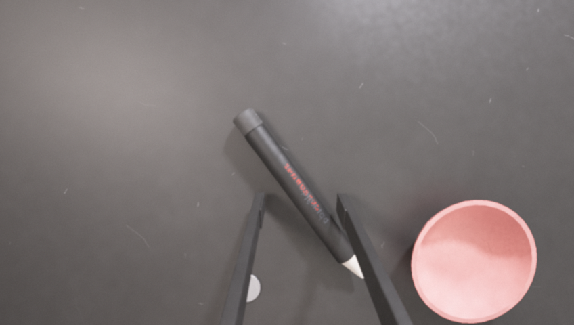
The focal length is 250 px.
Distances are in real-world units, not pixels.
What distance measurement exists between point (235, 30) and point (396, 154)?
5.55 inches

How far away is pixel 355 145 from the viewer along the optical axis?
179mm

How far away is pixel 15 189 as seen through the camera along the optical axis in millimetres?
176

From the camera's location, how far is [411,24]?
0.568ft

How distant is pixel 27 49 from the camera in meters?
0.169

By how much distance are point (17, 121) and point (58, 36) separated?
0.064 m

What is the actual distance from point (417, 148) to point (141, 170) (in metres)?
0.195

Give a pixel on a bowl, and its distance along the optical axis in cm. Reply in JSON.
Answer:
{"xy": [473, 261], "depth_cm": 18.3}

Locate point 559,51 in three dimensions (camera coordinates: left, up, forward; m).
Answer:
(-0.191, 0.078, 0.177)

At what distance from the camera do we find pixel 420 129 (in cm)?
17.9

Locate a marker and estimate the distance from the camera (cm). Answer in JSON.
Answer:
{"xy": [296, 188], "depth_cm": 16.4}

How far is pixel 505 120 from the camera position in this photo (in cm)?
18.0

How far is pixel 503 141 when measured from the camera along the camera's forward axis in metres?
0.181

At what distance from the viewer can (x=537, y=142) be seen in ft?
0.594

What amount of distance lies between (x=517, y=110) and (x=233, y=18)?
0.686 ft

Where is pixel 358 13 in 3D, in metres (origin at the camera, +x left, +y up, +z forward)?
(-0.049, 0.102, 0.172)
